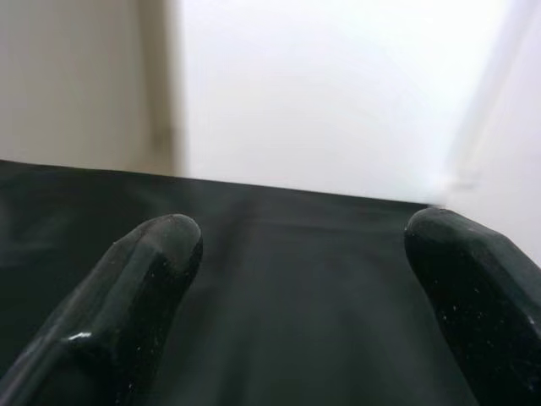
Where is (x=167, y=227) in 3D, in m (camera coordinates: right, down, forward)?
(-0.025, 0.006, 0.082)

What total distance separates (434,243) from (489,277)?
20mm

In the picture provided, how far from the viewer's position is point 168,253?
75mm

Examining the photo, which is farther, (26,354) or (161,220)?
(161,220)

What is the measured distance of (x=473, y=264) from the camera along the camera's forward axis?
0.229 ft

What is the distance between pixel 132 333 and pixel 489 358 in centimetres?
6.6

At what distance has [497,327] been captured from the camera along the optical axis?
2.50 inches

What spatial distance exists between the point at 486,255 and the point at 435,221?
0.02 meters

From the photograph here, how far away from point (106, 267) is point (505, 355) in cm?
7.4

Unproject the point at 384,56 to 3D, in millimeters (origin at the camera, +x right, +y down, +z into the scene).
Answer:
(144, -188, 447)

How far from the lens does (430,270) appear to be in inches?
3.43

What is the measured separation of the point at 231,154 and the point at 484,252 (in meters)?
0.39

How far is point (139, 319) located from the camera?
62 mm

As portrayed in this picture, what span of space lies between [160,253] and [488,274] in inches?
2.57

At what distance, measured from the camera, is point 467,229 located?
0.08 metres

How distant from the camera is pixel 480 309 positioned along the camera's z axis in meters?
0.07

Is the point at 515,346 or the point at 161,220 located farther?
the point at 161,220

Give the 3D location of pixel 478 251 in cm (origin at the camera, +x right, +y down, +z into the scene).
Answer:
(4.2, 1.0, 7.0)

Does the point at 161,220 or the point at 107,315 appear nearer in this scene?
the point at 107,315

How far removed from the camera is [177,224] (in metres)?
0.09

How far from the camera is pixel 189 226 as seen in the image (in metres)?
0.09
